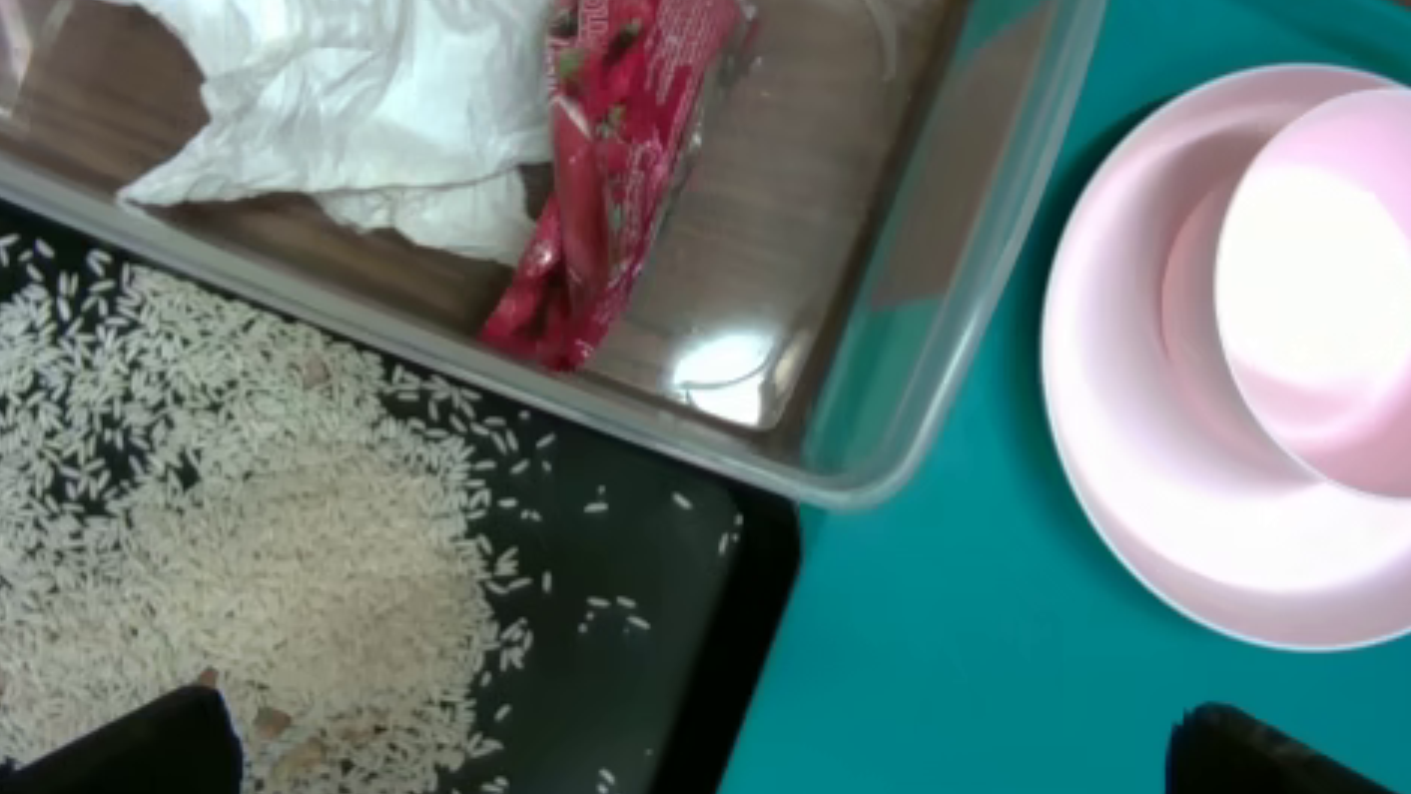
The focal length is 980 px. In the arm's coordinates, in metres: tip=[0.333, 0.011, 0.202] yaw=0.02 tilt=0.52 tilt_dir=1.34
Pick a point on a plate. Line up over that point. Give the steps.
Plate: pixel (1307, 564)
Spot straight below the gripper: (612, 535)
Error right in the picture ≈ 0.232 m
Error up in the picture ≈ -0.011 m
Picture right, in the arm's axes = (cos(yaw), sin(yaw)) = (cos(0.02), sin(0.02)) = (1.000, 0.020)
Picture up, in the arm's axes = (-sin(yaw), cos(yaw)) = (-0.020, 1.000)
Move = error right * picture right + error up * picture up = 0.232 * (1.000, 0.020) + (-0.011) * (-0.020, 1.000) = (0.232, -0.006) m
New position = tip + move = (0.333, 0.011) + (0.232, -0.006) = (0.565, 0.005) m
Distance to move = sqrt(0.232^2 + (-0.006)^2) = 0.232 m
Lined up before moving (within 0.02 m)? 0.232 >= 0.02, so no
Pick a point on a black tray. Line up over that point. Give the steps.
Black tray: pixel (627, 705)
Spot straight below the gripper: (612, 535)
Error right in the picture ≈ 0.006 m
Error up in the picture ≈ -0.053 m
Picture right, in the arm's axes = (cos(yaw), sin(yaw)) = (cos(0.02), sin(0.02)) = (1.000, 0.020)
Picture up, in the arm's axes = (-sin(yaw), cos(yaw)) = (-0.020, 1.000)
Move = error right * picture right + error up * picture up = 0.006 * (1.000, 0.020) + (-0.053) * (-0.020, 1.000) = (0.007, -0.053) m
New position = tip + move = (0.333, 0.011) + (0.007, -0.053) = (0.340, -0.042) m
Distance to move = sqrt(0.007^2 + (-0.053)^2) = 0.053 m
Lined up before moving (within 0.02 m)? 0.053 >= 0.02, so no
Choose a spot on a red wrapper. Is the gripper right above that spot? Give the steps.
Red wrapper: pixel (648, 19)
Spot straight below the gripper: (612, 535)
Error right in the picture ≈ 0.007 m
Error up in the picture ≈ 0.143 m
Picture right, in the arm's axes = (cos(yaw), sin(yaw)) = (cos(0.02), sin(0.02)) = (1.000, 0.020)
Picture up, in the arm's axes = (-sin(yaw), cos(yaw)) = (-0.020, 1.000)
Move = error right * picture right + error up * picture up = 0.007 * (1.000, 0.020) + 0.143 * (-0.020, 1.000) = (0.004, 0.143) m
New position = tip + move = (0.333, 0.011) + (0.004, 0.143) = (0.337, 0.154) m
Distance to move = sqrt(0.004^2 + 0.143^2) = 0.143 m
Lined up (within 0.02 m)? 0.143 >= 0.02, so no
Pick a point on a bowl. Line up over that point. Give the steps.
Bowl: pixel (1400, 307)
Spot straight below the gripper: (612, 535)
Error right in the picture ≈ 0.270 m
Error up in the picture ≈ 0.077 m
Picture right, in the arm's axes = (cos(yaw), sin(yaw)) = (cos(0.02), sin(0.02)) = (1.000, 0.020)
Picture up, in the arm's axes = (-sin(yaw), cos(yaw)) = (-0.020, 1.000)
Move = error right * picture right + error up * picture up = 0.270 * (1.000, 0.020) + 0.077 * (-0.020, 1.000) = (0.268, 0.082) m
New position = tip + move = (0.333, 0.011) + (0.268, 0.082) = (0.601, 0.093) m
Distance to move = sqrt(0.268^2 + 0.082^2) = 0.280 m
Lined up before moving (within 0.02 m)? 0.280 >= 0.02, so no
